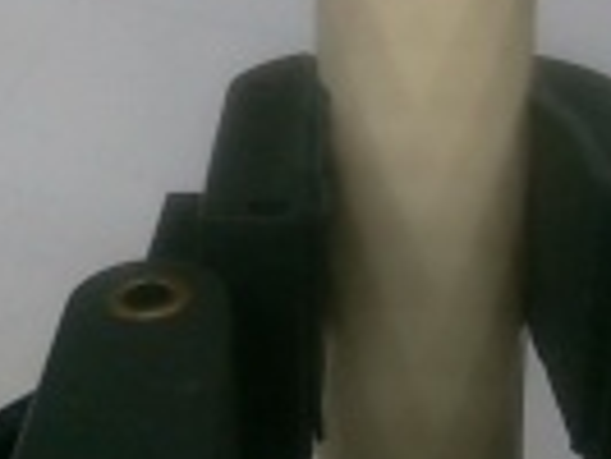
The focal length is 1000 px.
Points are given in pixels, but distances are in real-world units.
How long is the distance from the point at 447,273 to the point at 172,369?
34 millimetres

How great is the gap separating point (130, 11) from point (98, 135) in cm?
4.5

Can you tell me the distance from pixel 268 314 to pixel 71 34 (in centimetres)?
21.0

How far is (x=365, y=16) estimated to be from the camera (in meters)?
0.09

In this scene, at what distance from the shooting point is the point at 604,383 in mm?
80

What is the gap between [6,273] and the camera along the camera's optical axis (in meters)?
0.23

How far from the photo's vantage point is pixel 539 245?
0.09 m

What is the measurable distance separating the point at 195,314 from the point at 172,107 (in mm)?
188

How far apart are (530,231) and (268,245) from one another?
0.03 meters

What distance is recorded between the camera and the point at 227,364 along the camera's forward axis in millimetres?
69

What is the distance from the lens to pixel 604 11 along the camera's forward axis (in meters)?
0.27

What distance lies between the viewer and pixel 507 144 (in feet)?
0.30

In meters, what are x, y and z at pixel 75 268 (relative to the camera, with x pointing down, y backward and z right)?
(0.008, -0.228, -0.051)

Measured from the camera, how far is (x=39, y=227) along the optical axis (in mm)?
235

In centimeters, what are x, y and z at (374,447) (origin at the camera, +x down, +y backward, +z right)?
(2.0, -9.8, 0.7)

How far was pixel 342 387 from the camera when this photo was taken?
0.10m

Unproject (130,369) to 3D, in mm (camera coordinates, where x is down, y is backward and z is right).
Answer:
(9, -67, -11)
